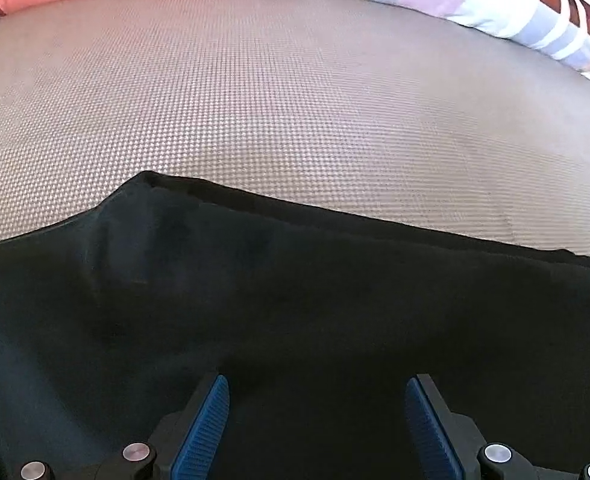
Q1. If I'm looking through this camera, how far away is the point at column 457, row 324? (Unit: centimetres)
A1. 15.0 cm

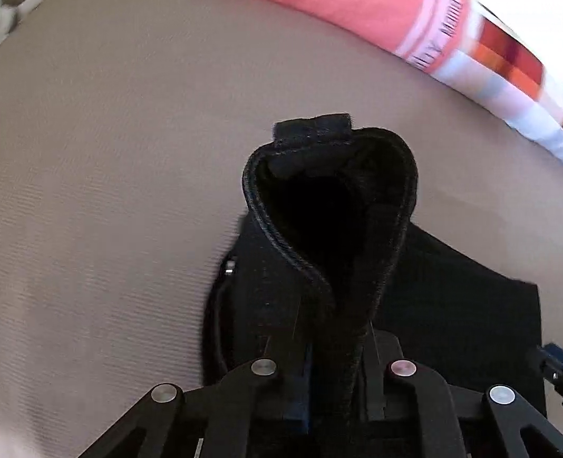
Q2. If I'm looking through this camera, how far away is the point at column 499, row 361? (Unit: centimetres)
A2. 27.7 cm

